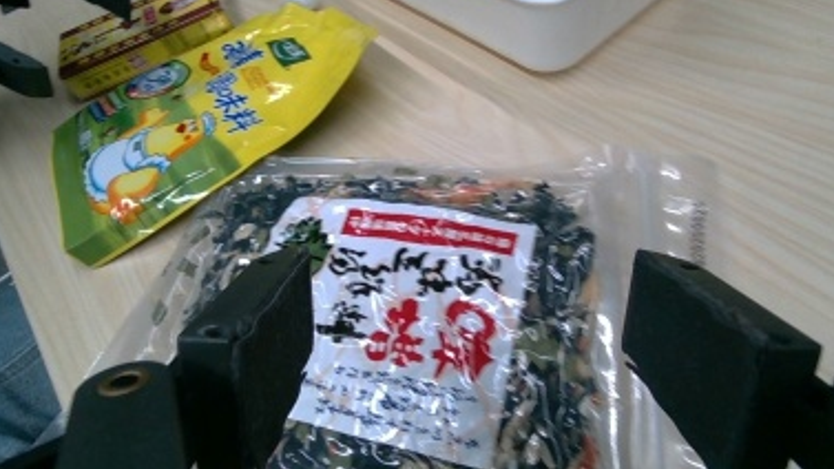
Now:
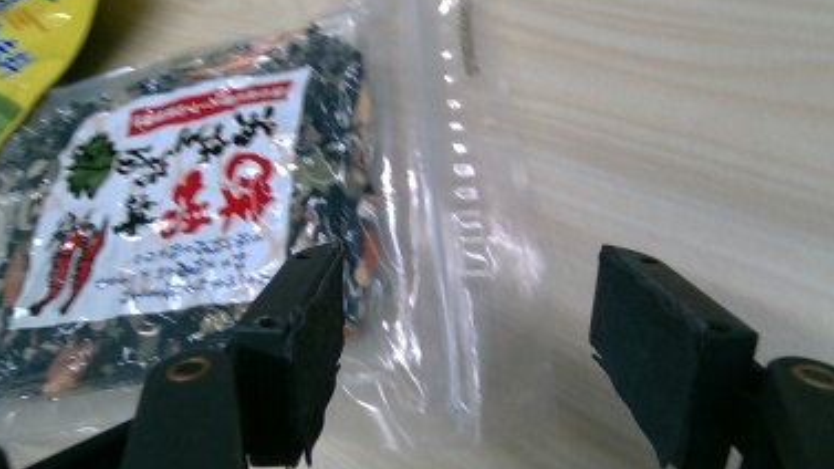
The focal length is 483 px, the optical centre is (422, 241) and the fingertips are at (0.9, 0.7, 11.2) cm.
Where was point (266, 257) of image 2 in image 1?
[478, 422]
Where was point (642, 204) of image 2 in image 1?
out of view
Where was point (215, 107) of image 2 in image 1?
[437, 236]
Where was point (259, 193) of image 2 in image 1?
[479, 350]
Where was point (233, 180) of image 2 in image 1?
[453, 326]
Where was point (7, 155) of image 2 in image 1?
[216, 206]
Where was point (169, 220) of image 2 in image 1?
[378, 342]
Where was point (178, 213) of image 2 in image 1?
[389, 338]
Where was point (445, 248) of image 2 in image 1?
out of view
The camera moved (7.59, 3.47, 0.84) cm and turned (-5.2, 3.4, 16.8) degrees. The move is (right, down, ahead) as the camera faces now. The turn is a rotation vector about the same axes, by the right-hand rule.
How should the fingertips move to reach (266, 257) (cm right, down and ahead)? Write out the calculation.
Same point in image 1: (478, 422)
Lens distortion: small
With the camera's turn undone = (478, 422) rotated by (5.2, -3.4, -16.8) degrees = (490, 354)
Parallax in x = 490 - 266 = 224 px
Pixels from centre = 490 - 422 = 68 px
Depth = (focal length * move right - pixels from centre * move ahead) / parallax = (483 * 7.59 - 68 * 0.84) / 224 = (3665.97 - 57.12) / 224 = 3608.85 / 224 = 16.1 cm
Right of the camera = (x - centre x) * depth / focal length = (266 - 422) * 16.1 / 483 = -5.2 cm
Down from the camera = (y - centre y) * depth / focal length = (257 - 241) * 16.1 / 483 = 0.5 cm
From the fingertips = (right, down, depth) - fingertips = (-5.2, 0.5, 16.1) - (0.9, 0.7, 11.2) = (-6.1, -0.2, 4.9) cm
Between the fingers? no
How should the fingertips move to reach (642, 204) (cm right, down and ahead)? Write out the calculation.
Same point in image 1: out of view, so can't triangulate
Estimated depth ≈ 14.6 cm
Right of the camera = (x - centre x) * depth / focal length = (642 - 422) * 14.6 / 483 = 6.7 cm
Down from the camera = (y - centre y) * depth / focal length = (204 - 241) * 14.6 / 483 = -1.1 cm
From the fingertips = (right, down, depth) - fingertips = (6.7, -1.1, 14.6) - (0.9, 0.7, 11.2) = (5.8, -1.8, 3.4) cm
Between the fingers? no
